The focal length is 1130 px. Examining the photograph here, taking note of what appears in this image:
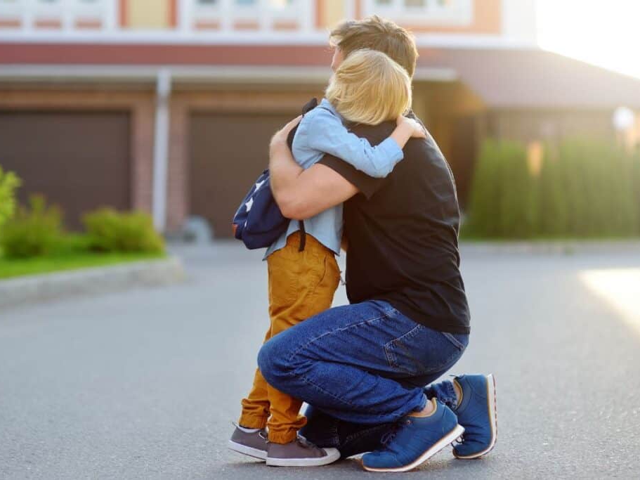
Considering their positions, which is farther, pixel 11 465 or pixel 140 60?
pixel 140 60

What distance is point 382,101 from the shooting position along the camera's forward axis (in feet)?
12.9

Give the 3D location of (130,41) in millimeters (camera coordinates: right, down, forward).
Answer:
(-3944, -4134, 23416)

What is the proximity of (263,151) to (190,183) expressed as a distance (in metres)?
1.67

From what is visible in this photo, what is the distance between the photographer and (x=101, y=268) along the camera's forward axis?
11.9 metres

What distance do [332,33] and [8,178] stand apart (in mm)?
7123

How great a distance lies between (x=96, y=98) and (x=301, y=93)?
4.16 meters

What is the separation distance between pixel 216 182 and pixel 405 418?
1957 cm

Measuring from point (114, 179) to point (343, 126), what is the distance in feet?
65.0

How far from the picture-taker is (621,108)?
953 inches

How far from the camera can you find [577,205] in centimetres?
2065

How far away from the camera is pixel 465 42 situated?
78.6 feet

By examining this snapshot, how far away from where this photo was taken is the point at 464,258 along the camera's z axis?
17.3 m

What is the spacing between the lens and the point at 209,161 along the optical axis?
76.6 ft

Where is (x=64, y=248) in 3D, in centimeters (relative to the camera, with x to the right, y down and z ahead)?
(-333, 11, 1469)

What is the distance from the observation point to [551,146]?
839 inches

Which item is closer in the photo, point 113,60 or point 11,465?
point 11,465

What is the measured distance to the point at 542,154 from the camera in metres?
20.8

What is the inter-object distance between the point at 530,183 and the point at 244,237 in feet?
55.6

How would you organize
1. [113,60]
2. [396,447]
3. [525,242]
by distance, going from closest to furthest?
1. [396,447]
2. [525,242]
3. [113,60]

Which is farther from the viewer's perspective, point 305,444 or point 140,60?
point 140,60

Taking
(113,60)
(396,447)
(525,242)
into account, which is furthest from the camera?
(113,60)

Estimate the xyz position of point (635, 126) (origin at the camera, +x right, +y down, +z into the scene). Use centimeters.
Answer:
(791, -285, 2825)
